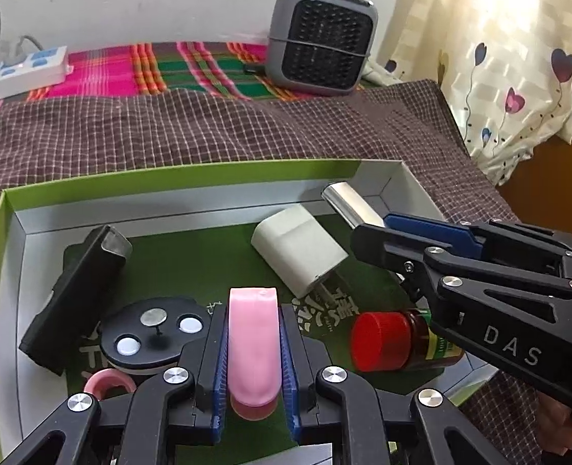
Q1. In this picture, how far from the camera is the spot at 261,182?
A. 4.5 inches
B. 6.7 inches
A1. B. 6.7 inches

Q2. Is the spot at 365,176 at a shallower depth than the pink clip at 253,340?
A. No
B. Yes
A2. A. No

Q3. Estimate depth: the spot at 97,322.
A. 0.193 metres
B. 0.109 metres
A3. B. 0.109 metres

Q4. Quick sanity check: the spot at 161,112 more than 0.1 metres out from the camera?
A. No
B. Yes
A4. B. Yes

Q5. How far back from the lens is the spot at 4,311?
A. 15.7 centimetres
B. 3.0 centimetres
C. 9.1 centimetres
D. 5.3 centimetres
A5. C. 9.1 centimetres

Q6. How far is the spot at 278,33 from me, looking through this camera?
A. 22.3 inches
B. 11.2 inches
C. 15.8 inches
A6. B. 11.2 inches

